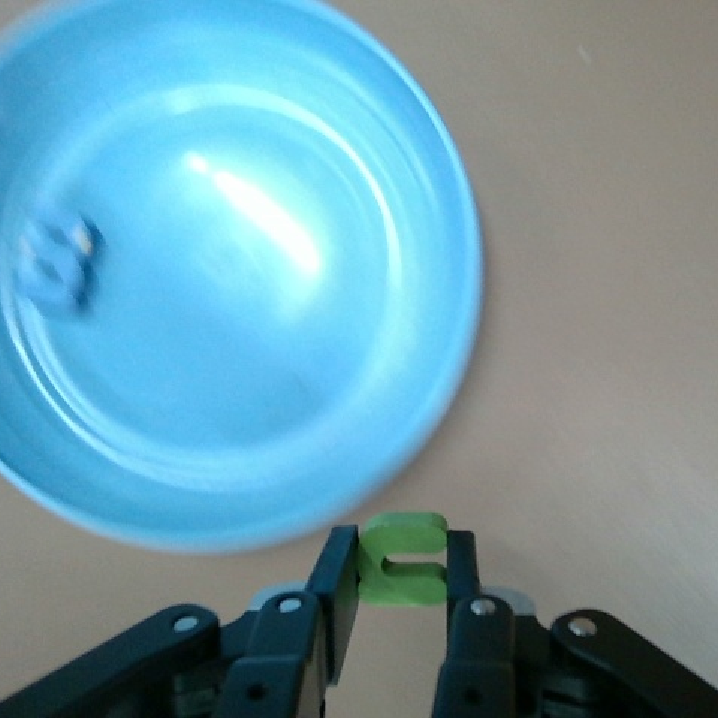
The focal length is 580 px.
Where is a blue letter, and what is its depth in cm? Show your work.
Pixel: (56, 264)
Edge pixels: (49, 308), (63, 210)
Size in the image = √((63 − 49)² + (308 − 210)²) = 99 px
Actual size ≈ 3.7 cm
Distance from the camera = focal length × actual size ÷ size in the image = 580 × 3.7 ÷ 99 = 21.7 cm
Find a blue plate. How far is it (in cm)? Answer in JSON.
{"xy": [207, 269], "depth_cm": 22.3}
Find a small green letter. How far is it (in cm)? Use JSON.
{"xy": [406, 533], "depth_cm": 15.0}
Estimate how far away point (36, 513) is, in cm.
22.7
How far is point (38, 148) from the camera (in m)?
0.21
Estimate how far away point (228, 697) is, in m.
0.09
